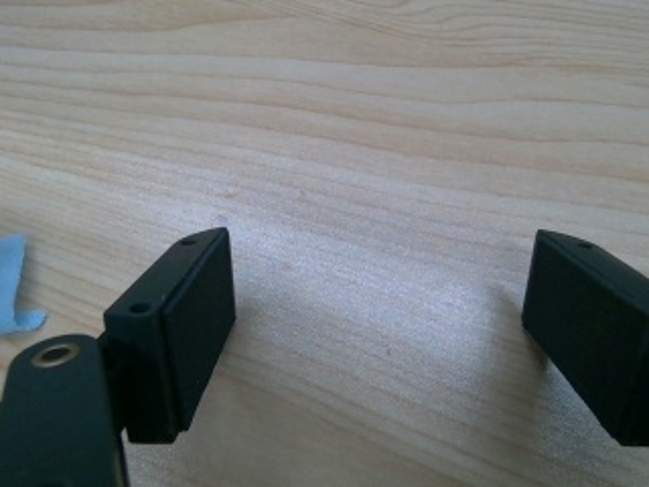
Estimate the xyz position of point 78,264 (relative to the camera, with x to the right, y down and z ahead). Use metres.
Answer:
(-0.061, 0.005, 0.112)

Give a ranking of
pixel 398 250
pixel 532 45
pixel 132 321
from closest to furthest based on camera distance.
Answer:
pixel 132 321 → pixel 398 250 → pixel 532 45

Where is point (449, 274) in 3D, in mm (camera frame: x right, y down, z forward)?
(31, 8, 107)

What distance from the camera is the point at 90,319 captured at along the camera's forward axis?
0.344 ft

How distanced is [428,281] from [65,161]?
0.106m

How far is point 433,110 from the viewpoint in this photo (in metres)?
0.133

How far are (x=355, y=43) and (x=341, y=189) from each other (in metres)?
0.060

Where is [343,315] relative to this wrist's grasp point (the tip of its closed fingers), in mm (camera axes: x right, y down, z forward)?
(-9, 10, -9)

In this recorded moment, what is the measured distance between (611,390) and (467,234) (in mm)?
54

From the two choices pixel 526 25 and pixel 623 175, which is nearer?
pixel 623 175

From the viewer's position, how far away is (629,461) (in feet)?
0.275

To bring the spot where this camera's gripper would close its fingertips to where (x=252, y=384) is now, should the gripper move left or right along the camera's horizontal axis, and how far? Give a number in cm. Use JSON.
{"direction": "left", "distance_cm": 2.9}

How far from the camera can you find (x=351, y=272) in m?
0.108

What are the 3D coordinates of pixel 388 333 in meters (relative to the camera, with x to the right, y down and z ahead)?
(0.015, 0.021, 0.100)

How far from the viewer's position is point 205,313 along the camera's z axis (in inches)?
3.02

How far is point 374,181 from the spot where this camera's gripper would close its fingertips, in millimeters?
25

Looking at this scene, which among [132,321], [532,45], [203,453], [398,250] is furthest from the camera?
[532,45]

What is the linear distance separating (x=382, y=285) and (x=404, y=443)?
35 mm

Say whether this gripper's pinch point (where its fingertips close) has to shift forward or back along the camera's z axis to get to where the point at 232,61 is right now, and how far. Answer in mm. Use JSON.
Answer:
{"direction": "forward", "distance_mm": 33}

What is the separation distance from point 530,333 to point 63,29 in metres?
0.176

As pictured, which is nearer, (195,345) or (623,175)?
(195,345)

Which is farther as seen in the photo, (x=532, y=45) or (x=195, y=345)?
(x=532, y=45)

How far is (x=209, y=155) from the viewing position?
127mm

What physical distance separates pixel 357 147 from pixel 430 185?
24 millimetres

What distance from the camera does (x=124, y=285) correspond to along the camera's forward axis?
10.9cm

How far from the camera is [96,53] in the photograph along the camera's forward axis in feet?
0.489

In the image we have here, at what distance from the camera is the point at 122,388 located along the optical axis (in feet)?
0.205
